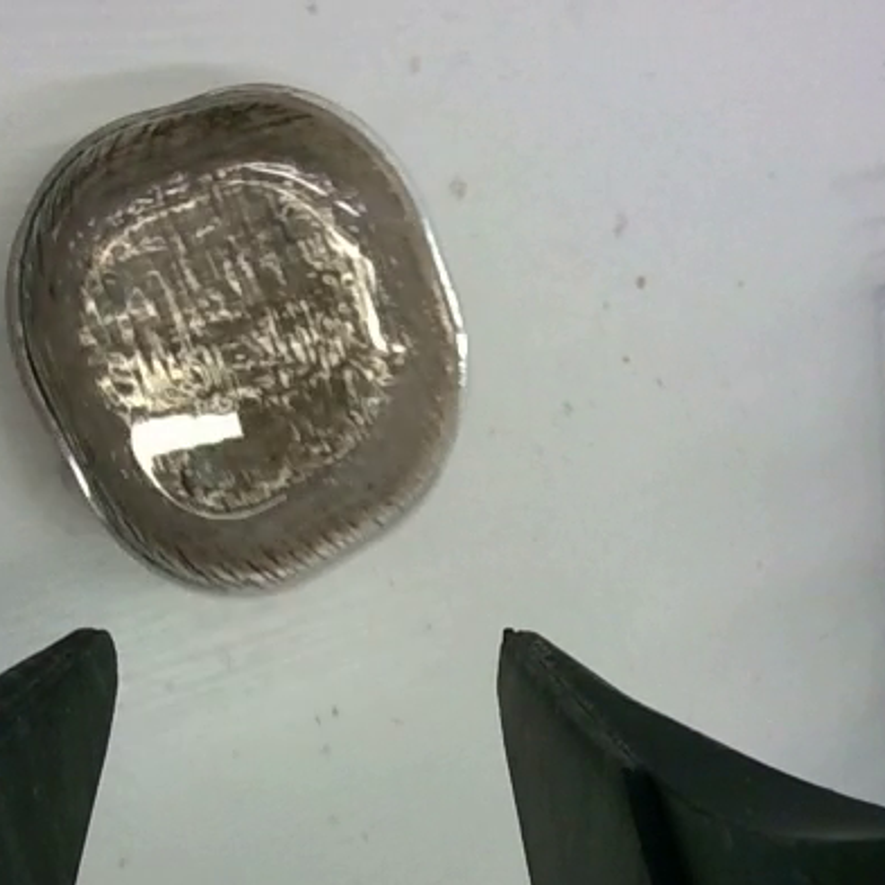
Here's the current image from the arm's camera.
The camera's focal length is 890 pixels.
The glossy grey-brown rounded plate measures 5.6 inches across.
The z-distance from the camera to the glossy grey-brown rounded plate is 11.2 inches.
